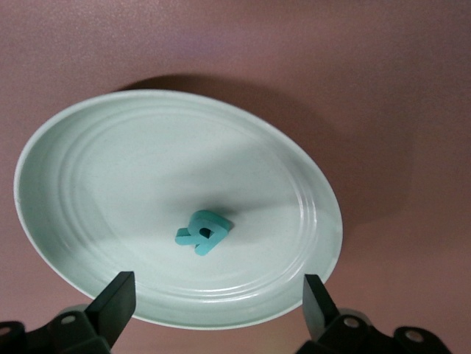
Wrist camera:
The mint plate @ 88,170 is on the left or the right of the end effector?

Left.

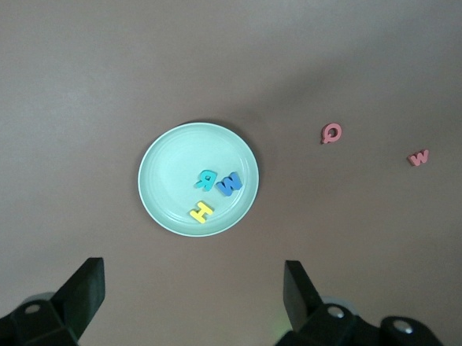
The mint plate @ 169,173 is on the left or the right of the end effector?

Left.

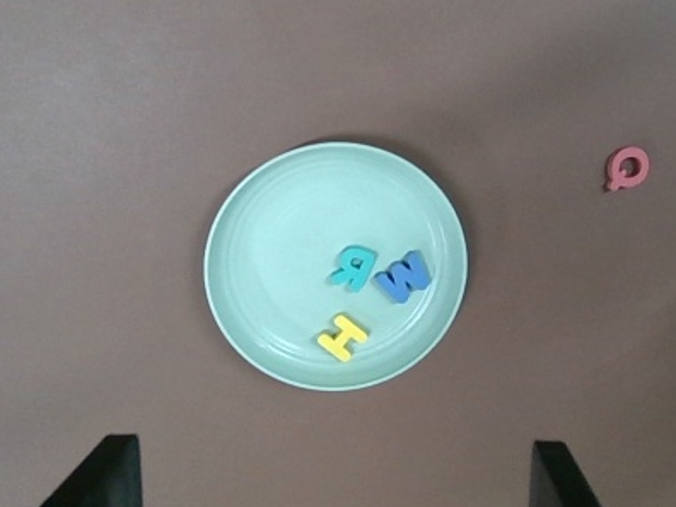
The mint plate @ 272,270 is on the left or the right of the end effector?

Left.

